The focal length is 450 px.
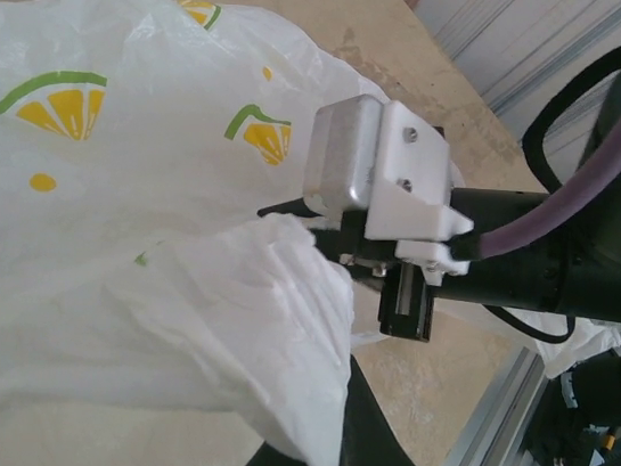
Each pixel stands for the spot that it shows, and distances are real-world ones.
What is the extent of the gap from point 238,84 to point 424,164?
25.5 centimetres

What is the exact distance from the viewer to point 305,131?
0.384 meters

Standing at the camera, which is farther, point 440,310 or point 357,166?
point 440,310

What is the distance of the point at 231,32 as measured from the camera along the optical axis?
0.373m

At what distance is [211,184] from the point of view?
352mm

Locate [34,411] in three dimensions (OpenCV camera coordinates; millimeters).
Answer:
(-153, 99, 252)

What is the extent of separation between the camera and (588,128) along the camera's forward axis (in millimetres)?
612

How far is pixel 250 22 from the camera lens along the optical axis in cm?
38.2

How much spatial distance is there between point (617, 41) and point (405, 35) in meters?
0.269

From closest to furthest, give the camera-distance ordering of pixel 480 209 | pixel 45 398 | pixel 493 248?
pixel 493 248 → pixel 480 209 → pixel 45 398

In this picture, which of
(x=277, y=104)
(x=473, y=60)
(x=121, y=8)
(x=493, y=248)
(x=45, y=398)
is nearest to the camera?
(x=493, y=248)

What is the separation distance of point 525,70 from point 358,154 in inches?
23.65

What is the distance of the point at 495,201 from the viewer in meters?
0.196

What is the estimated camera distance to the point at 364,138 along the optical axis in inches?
5.95

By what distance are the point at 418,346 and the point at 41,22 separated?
1.265 ft

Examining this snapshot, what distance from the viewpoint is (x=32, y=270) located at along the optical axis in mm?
281

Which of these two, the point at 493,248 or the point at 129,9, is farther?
the point at 129,9

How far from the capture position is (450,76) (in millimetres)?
607

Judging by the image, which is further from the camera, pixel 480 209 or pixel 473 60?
pixel 473 60

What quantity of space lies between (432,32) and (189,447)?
26.14 inches

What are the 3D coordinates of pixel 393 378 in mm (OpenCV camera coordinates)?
(70, 121, 371)

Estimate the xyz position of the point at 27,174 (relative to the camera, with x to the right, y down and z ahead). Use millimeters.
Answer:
(-187, -39, 297)

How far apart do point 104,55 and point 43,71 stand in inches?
1.64
